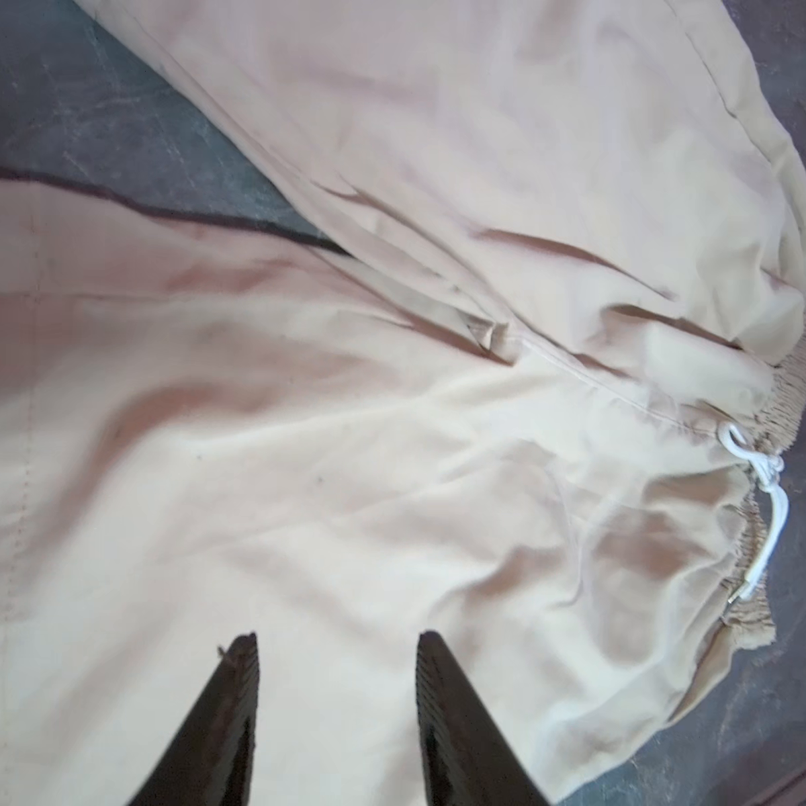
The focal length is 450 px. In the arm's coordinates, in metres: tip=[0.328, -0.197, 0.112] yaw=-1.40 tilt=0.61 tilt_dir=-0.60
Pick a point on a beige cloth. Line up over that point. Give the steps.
Beige cloth: pixel (244, 432)
Going straight down, the gripper lands at: (221, 522)
Offset right in the image ≈ 0.010 m
Offset up in the image ≈ 0.034 m
Image right, in the arm's axes = (cos(yaw), sin(yaw)) = (cos(-1.40), sin(-1.40)) = (0.170, -0.985)
Image up, in the arm's axes = (-sin(yaw), cos(yaw)) = (0.985, 0.170)
Move = offset right × image right + offset up × image up = 0.010 × (0.170, -0.985) + 0.034 × (0.985, 0.170) = (0.035, -0.004) m
New position = tip + move = (0.328, -0.197) + (0.035, -0.004) = (0.363, -0.201) m
Distance to move = √(0.035² + (-0.004)²) = 0.035 m
Already lined up (within 0.02 m)? 0.035 ≥ 0.02, so no
